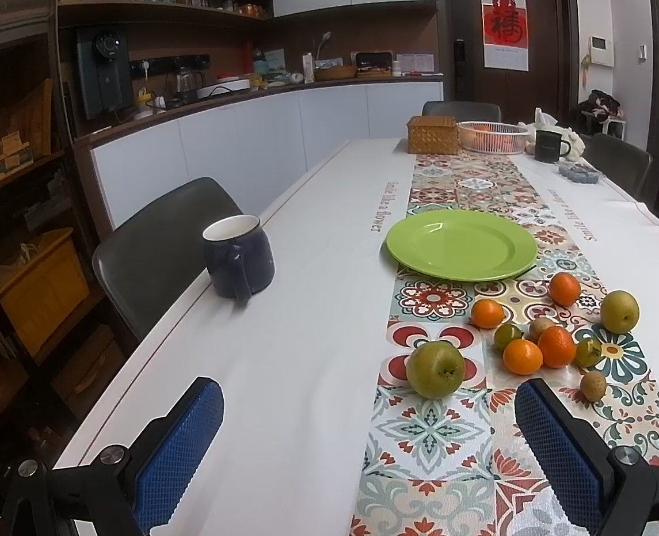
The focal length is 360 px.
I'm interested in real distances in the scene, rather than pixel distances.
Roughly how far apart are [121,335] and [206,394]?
50.37 inches

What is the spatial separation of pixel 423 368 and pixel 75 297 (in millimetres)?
1082

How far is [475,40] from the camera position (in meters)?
1.934

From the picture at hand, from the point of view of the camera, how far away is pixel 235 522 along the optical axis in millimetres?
201

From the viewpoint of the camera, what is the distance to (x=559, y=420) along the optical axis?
0.235ft

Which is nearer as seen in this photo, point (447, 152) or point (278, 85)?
point (447, 152)

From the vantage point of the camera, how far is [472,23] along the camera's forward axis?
187.8cm

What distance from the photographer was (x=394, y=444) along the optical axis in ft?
0.808

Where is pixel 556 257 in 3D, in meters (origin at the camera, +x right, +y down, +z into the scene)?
(0.329, -0.018, 0.441)

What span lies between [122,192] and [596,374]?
111.0 cm

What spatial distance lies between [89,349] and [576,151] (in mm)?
1800

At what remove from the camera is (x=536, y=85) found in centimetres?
196.1

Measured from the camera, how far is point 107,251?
433 mm

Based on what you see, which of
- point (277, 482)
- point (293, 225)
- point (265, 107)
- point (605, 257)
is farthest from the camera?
point (265, 107)

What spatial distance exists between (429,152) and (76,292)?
1.189 metres

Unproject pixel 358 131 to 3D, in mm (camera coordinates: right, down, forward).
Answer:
(167, -846, 2077)

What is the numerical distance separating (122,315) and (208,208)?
292mm

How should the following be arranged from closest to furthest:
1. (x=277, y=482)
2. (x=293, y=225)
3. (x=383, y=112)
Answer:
1. (x=277, y=482)
2. (x=293, y=225)
3. (x=383, y=112)

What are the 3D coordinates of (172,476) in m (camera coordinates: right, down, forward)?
(-0.042, 0.053, 0.073)

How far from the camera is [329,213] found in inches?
26.51

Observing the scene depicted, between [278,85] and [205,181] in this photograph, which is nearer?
[205,181]

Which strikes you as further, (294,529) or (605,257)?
(605,257)

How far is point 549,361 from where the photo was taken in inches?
10.51
